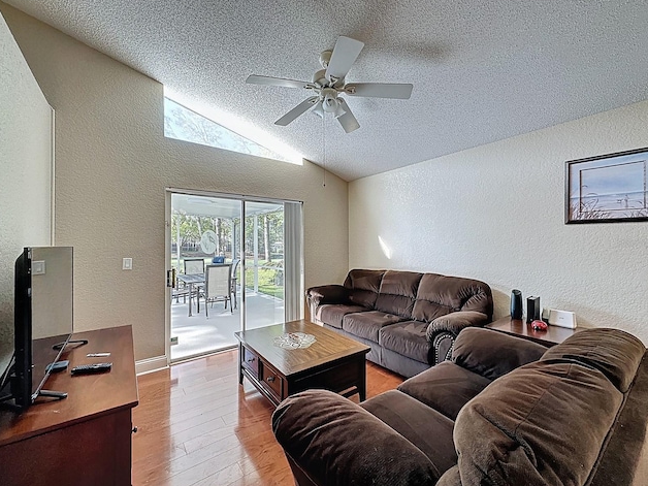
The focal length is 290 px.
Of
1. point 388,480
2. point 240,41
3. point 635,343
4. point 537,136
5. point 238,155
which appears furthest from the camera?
point 238,155

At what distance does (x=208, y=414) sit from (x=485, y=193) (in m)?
3.51

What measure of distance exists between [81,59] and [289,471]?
4.03 m

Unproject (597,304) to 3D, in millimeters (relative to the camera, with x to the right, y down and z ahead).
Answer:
(2386, 539, 2469)

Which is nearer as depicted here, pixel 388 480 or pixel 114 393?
pixel 388 480

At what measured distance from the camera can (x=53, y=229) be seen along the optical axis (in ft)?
8.73

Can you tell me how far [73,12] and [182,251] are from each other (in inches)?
94.1

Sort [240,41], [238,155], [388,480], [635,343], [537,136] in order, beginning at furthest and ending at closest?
[238,155] → [537,136] → [240,41] → [635,343] → [388,480]

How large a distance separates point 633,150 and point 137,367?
5010 mm

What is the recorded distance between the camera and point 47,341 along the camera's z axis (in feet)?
5.03

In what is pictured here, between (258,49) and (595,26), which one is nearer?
(595,26)

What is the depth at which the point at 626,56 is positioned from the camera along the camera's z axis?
1891 millimetres

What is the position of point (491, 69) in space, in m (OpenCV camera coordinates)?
(1.28, -1.32, 2.17)

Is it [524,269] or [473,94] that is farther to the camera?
[524,269]

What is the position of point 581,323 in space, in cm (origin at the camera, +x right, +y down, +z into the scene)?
(231, 72, 255)

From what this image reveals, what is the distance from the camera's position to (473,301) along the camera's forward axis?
3.04m

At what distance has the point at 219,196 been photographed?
369cm

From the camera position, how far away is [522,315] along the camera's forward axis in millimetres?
2848

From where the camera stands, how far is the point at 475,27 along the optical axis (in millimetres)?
1859

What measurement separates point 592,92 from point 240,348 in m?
3.70

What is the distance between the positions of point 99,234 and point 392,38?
321 centimetres

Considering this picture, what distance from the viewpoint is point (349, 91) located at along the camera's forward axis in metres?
2.10

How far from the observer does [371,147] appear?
3.70 metres
